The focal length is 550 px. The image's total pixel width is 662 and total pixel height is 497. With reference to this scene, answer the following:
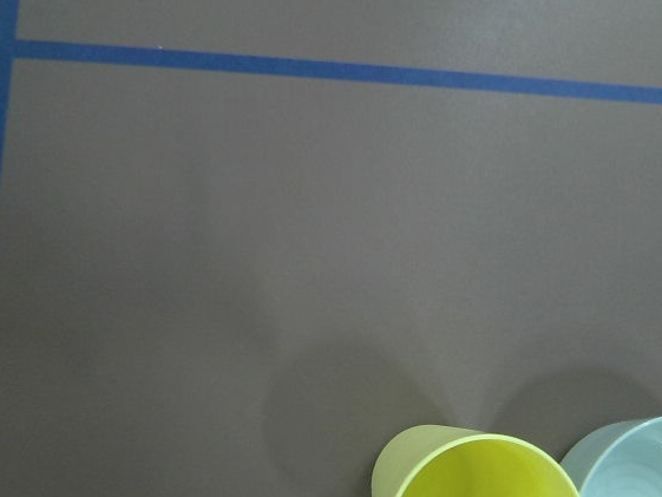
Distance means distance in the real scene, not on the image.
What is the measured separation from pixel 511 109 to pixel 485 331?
124mm

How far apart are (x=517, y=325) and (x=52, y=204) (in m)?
0.243

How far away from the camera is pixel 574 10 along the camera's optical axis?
31.9 cm

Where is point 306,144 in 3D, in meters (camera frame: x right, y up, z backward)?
(-0.013, 0.054, -0.290)

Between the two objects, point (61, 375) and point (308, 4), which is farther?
point (308, 4)

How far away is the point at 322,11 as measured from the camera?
0.302 m

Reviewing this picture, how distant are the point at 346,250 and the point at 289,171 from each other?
0.166 feet

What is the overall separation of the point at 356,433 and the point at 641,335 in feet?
0.538

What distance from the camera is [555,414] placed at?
28.2 cm

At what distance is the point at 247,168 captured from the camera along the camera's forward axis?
285 mm

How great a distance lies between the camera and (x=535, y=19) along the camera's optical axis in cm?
31.5

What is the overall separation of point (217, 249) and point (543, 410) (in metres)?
0.187

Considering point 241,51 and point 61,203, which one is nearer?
point 61,203

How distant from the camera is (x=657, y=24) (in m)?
0.324

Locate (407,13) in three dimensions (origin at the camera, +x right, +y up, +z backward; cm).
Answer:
(4.3, 13.0, -30.8)

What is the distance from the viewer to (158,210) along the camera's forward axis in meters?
0.277

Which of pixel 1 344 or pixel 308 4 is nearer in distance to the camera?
pixel 1 344

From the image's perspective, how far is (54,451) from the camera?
0.255 m

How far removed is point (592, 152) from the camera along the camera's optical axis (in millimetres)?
306

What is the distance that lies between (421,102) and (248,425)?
192 millimetres

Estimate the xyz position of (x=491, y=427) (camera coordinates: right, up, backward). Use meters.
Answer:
(0.082, -0.092, -0.278)
